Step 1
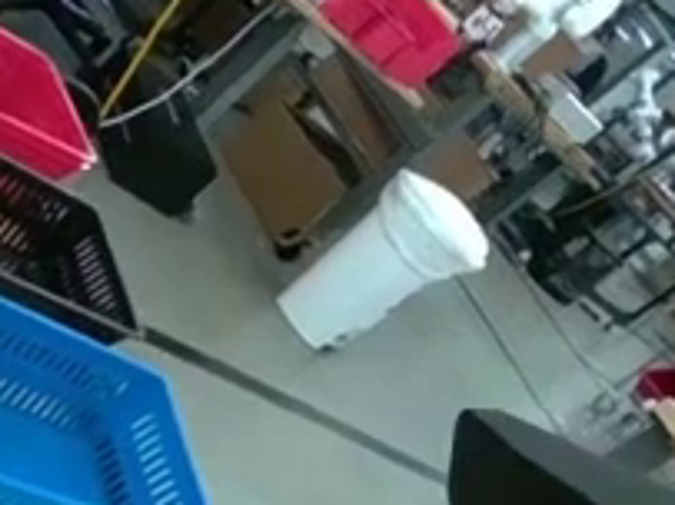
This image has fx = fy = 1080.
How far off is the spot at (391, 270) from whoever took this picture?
3.36 m.
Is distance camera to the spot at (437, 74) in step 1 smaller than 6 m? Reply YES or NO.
YES.
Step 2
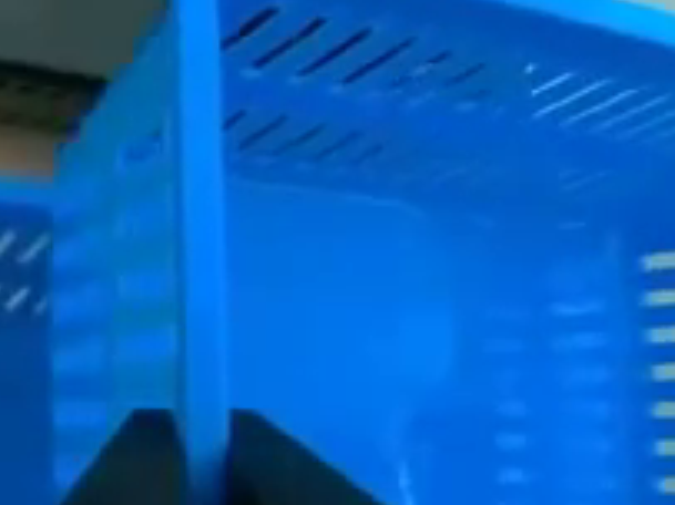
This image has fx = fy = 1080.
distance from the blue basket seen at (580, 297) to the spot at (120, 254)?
0.12 m.
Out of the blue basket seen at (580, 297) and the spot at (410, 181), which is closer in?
The spot at (410, 181).
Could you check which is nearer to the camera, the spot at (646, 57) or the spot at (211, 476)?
The spot at (211, 476).
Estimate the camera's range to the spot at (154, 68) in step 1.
3.45 m.
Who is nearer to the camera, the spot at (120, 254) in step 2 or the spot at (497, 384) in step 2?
The spot at (120, 254) in step 2.
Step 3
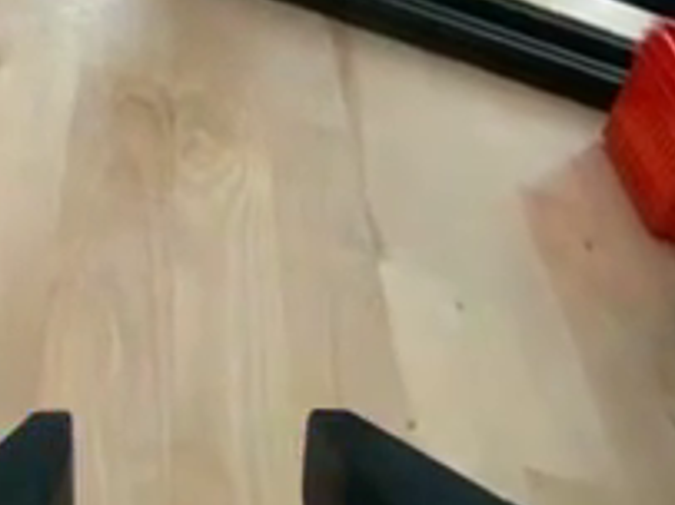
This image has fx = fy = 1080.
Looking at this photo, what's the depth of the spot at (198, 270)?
0.41 m.
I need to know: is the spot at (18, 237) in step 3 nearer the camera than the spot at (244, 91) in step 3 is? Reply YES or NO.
YES.
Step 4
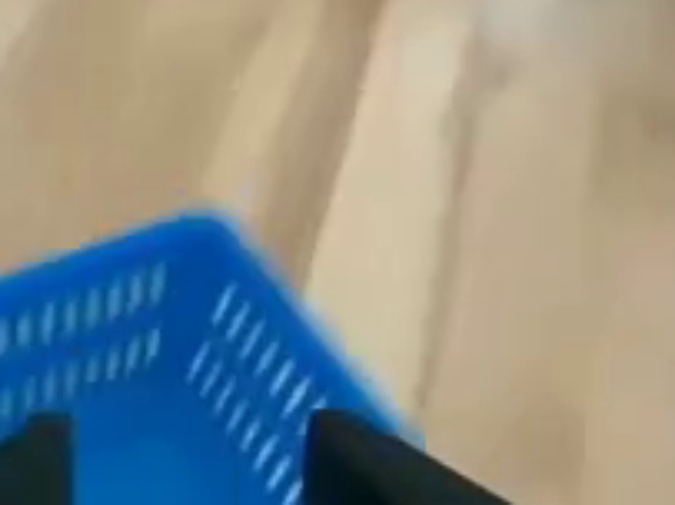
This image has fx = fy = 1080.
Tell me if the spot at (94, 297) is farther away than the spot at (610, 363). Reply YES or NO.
NO.
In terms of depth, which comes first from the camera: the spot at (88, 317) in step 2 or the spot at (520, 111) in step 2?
The spot at (88, 317) in step 2.
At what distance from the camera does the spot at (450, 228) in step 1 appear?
3.34 m.
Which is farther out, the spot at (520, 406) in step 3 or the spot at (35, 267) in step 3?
The spot at (520, 406) in step 3.
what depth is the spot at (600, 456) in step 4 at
0.35 m.
